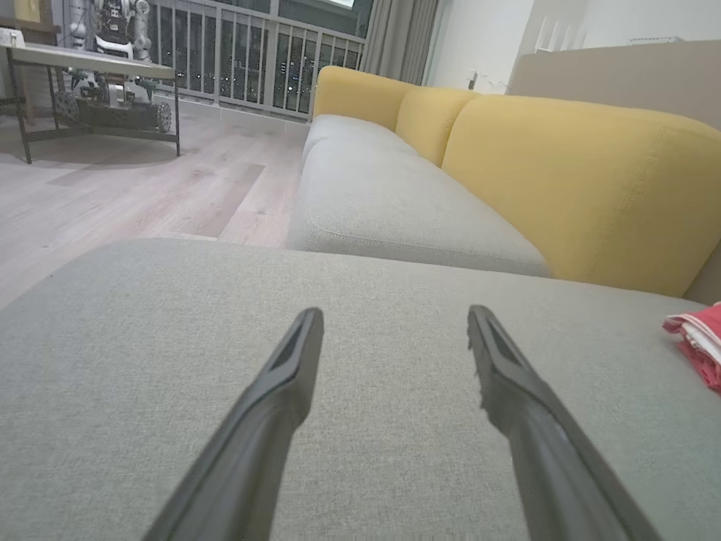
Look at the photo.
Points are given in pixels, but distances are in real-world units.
1. How far do you reckon the point at x=594, y=169 is from the point at x=535, y=64?
About 41.6 in.
2. Tell me the distance from the viewpoint to the point at x=418, y=189.
About 37.0 in.
3. Say which is more distant from the camera: the point at x=453, y=352 or the point at x=354, y=434.
The point at x=453, y=352.
4. What's the distance to the point at x=377, y=433 from the camera position?
About 10.1 in.
5. Is distance camera to the point at x=251, y=96 smaller than 100 in? (yes/no)
No.
6. Are the camera and the point at x=535, y=64 less than 20 in apart? (yes/no)
No.
7. depth from camera for the point at x=594, y=169
About 28.7 in.
